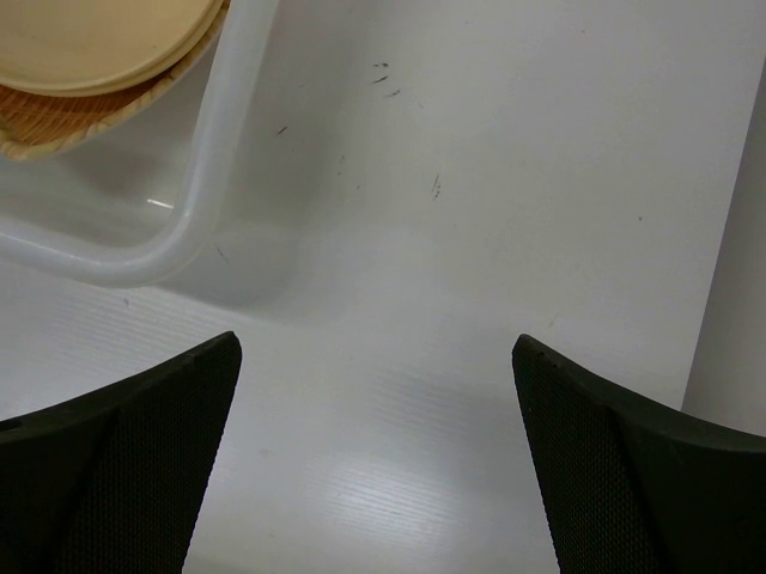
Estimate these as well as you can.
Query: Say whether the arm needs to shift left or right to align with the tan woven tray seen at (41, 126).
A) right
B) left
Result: B) left
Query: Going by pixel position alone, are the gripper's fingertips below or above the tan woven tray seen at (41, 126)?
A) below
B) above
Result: A) below
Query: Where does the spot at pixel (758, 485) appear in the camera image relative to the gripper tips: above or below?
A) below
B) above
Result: A) below
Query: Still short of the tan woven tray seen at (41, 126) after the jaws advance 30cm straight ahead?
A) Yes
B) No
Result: B) No
